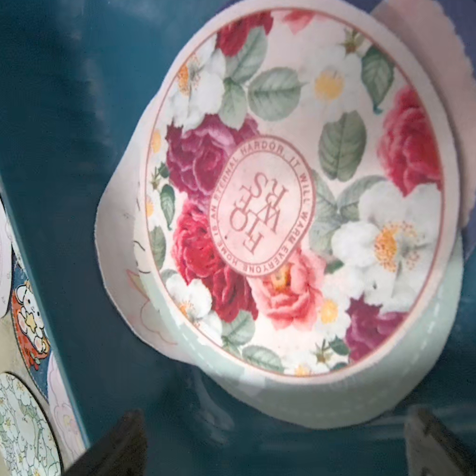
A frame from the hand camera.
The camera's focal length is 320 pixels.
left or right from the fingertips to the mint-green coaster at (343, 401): Right.
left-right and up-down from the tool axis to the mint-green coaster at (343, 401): 3.5 centimetres to the right; 5.4 centimetres down.
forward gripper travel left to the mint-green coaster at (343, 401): 5.6 centimetres.
